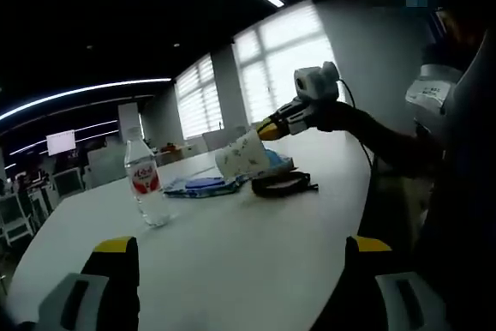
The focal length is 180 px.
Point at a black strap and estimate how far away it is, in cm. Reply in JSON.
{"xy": [282, 185], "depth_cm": 36.1}
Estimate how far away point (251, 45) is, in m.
2.843
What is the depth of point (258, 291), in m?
0.125
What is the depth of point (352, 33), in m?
1.691
